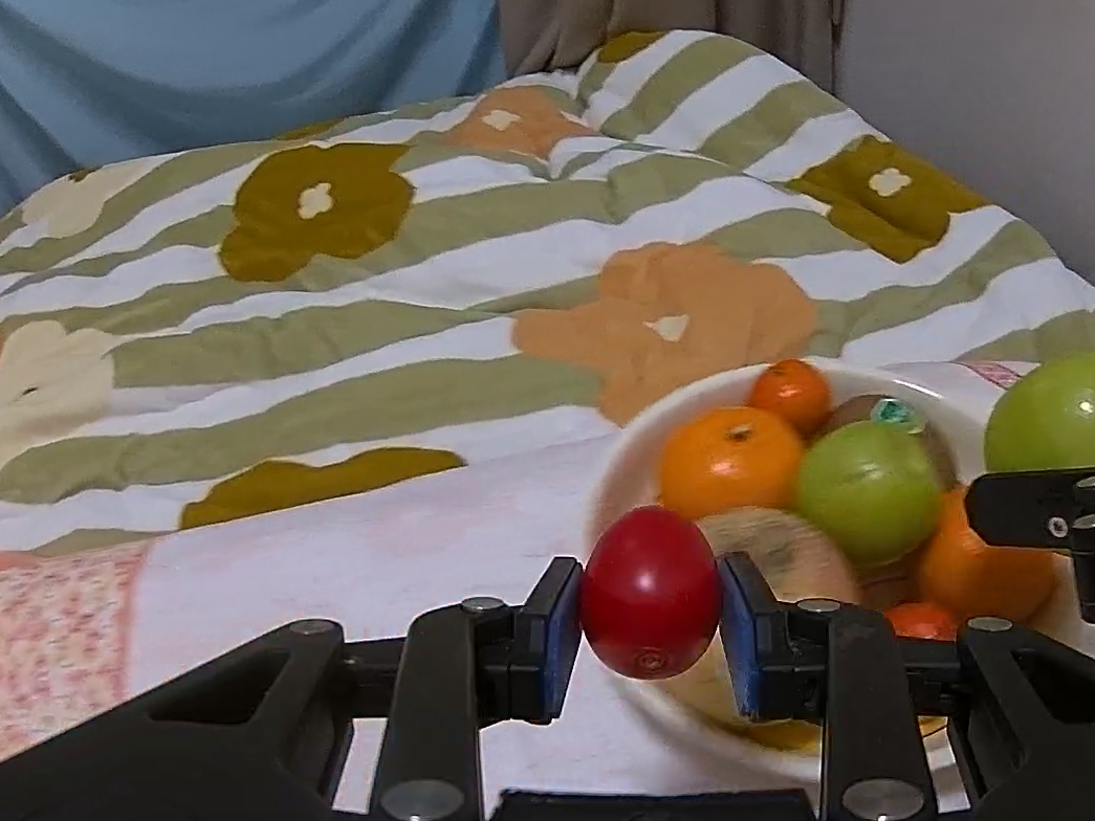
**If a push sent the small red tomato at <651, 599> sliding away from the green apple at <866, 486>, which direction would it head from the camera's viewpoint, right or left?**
left

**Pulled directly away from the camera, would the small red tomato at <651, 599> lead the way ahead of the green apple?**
no

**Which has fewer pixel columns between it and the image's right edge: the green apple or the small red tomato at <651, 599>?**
the green apple

